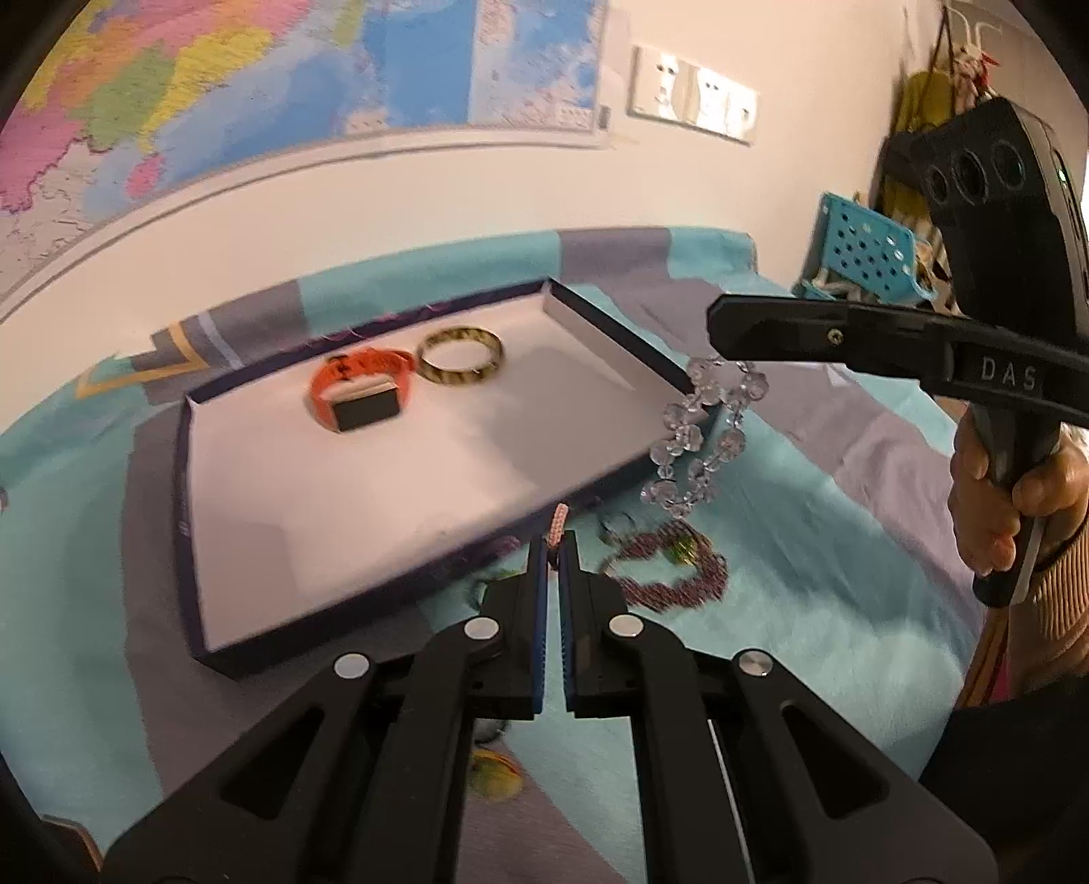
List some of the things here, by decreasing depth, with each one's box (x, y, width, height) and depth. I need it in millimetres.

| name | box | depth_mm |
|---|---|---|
| turquoise plastic basket | [802, 193, 134, 113] | 599 |
| gold patterned bangle | [416, 326, 89, 60] | 265 |
| orange smart watch | [310, 347, 107, 85] | 220 |

